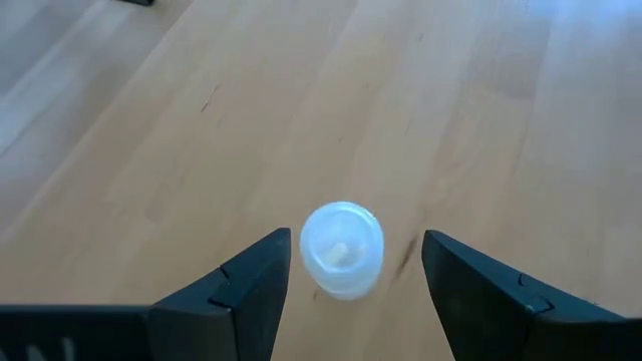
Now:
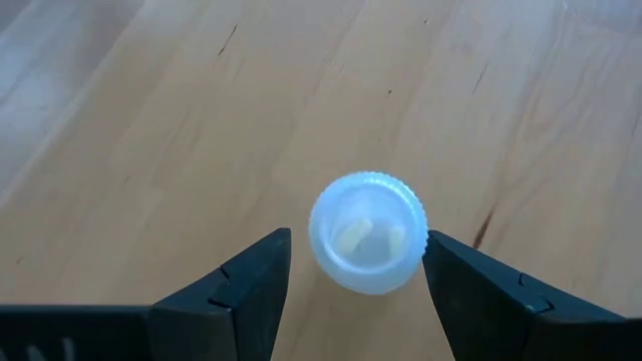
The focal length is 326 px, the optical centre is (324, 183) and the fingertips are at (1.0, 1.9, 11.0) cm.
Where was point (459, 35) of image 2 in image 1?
[391, 97]
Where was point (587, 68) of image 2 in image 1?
[484, 122]
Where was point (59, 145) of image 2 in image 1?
[59, 187]
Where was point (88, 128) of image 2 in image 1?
[86, 173]
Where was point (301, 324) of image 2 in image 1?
[284, 328]
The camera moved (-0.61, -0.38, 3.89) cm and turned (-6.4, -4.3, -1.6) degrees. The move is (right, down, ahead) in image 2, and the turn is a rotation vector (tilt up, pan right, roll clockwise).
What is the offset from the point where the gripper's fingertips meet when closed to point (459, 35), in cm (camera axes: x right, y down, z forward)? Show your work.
Same point in image 1: (391, 97)
Lens distortion: small
With the camera's turn undone = (391, 97) rotated by (6.4, 4.3, 1.6) degrees = (423, 57)
Shift in x = 423 - 459 = -36 px
Pixels from centre = 423 - 324 = 99 px
Depth = (focal length · move right - pixels from centre · move ahead) / shift = (326 · (-0.61) - 99 · 3.89) / (-36) = (-198.86 - 385.11) / (-36) = -583.97 / (-36) = 16.2 cm
Right of the camera = (x - centre x) · depth / focal length = (459 - 324) · 16.2 / 326 = 6.7 cm
Down from the camera = (y - centre y) · depth / focal length = (35 - 183) · 16.2 / 326 = -7.4 cm
From the fingertips = (right, down, depth) - fingertips = (6.7, -7.4, 16.2) - (1.0, 1.9, 11.0) = (5.7, -9.3, 5.2) cm
Between the fingers? no
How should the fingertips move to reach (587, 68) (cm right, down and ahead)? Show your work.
Same point in image 1: (484, 122)
Lens distortion: small
With the camera's turn undone = (484, 122) rotated by (6.4, 4.3, 1.6) degrees = (523, 85)
Shift in x = 523 - 587 = -64 px
Pixels from centre = 523 - 324 = 199 px
Depth = (focal length · move right - pixels from centre · move ahead) / shift = (326 · (-0.61) - 199 · 3.89) / (-64) = (-198.86 - 774.11) / (-64) = -972.97 / (-64) = 15.2 cm
Right of the camera ≈ 12.5 cm
Down from the camera ≈ -5.4 cm
From the fingertips = (right, down, depth) - fingertips = (12.5, -5.4, 15.2) - (1.0, 1.9, 11.0) = (11.5, -7.3, 4.2) cm
Between the fingers? no
